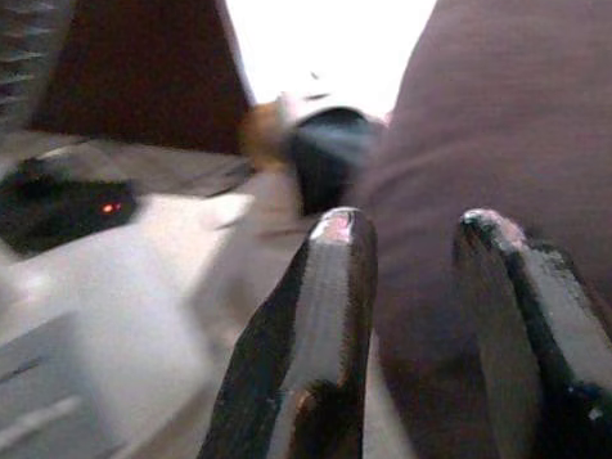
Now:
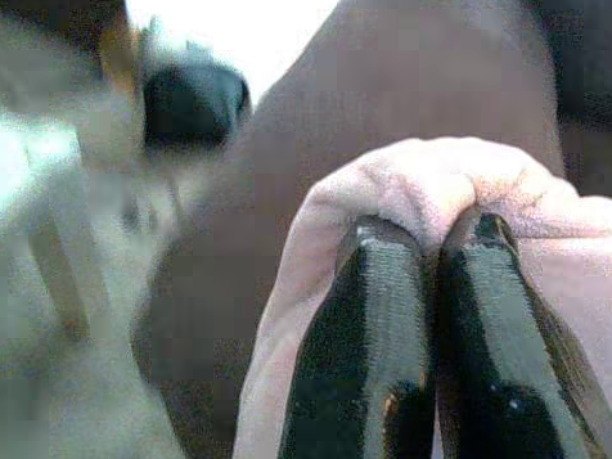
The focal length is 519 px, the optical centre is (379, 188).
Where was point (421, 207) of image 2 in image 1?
moved
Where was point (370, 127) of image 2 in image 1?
[513, 27]
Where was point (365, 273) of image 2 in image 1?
on the gripper
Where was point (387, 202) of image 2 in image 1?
moved
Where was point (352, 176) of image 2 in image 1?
moved
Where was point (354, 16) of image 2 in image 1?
out of view
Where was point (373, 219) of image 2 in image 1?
moved
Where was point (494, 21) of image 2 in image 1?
out of view
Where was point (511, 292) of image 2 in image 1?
on the gripper
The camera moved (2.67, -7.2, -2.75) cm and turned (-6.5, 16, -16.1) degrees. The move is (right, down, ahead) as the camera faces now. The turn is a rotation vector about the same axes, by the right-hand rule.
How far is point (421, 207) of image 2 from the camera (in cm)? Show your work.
Match in image 1: it moved, so can't triangulate
Estimated depth ≈ 8.7 cm
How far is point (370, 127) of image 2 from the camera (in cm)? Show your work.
Match in image 1: (513, 27)
Lens distortion: small
Without the rotation = (513, 27) rotated by (6.5, -16, 16.1) degrees = (416, -7)
Shift in y = -7 - 127 = -134 px
Pixels from centre = -7 - 188 = -195 px
Depth = (focal length · move down - pixels from centre · move ahead) / shift = (519 · (-7.2) - (-195) · (-2.75)) / (-134) = (-3736.8 - 536.25) / (-134) = -4273.05 / (-134) = 31.9 cm
